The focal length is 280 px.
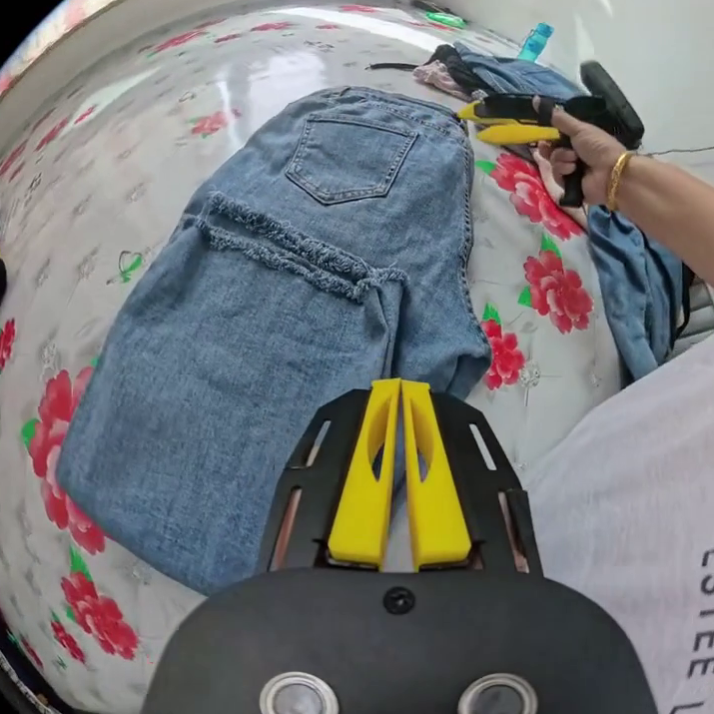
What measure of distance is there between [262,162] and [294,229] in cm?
15.6

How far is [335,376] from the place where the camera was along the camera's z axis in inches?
12.04

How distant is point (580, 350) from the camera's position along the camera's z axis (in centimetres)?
36.2

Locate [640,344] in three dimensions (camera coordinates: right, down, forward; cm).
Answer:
(51.3, -3.8, 34.2)

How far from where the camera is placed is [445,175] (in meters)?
0.35

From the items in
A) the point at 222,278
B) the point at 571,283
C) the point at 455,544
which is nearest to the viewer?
the point at 455,544

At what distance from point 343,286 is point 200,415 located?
0.693ft

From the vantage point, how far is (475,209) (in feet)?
1.34

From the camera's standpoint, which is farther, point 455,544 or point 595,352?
point 595,352

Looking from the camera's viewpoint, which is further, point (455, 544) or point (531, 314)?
point (531, 314)

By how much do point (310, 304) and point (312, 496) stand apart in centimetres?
26.5

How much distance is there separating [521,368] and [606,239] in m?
0.35

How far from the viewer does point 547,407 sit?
33.1 centimetres

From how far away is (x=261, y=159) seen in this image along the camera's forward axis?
1.183 feet

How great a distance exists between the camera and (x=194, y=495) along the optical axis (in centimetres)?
25.2

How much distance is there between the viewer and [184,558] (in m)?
0.23

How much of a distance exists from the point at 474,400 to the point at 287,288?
0.26 m

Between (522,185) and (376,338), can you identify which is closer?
(376,338)

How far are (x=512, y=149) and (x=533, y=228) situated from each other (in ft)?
0.76

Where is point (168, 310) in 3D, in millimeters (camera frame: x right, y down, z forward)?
(-214, -55, 281)

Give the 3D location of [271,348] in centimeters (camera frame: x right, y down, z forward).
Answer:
(-9.3, -1.1, 29.9)

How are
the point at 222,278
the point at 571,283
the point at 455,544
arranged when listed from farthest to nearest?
the point at 571,283, the point at 222,278, the point at 455,544

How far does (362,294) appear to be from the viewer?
1.031ft
